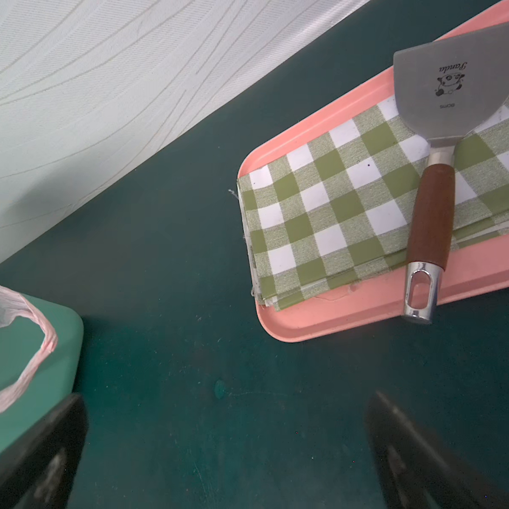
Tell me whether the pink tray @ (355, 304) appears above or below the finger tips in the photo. above
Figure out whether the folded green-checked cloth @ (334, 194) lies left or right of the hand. right
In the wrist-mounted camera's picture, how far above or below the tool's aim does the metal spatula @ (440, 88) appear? up by 9.3 cm
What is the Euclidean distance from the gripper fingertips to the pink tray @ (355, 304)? 17.4 cm
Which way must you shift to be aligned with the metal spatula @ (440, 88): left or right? right
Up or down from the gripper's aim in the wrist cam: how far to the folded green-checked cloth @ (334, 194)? up by 0.8 cm
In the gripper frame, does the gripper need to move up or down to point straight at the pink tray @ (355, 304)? down
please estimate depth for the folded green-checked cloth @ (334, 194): 27.7 cm
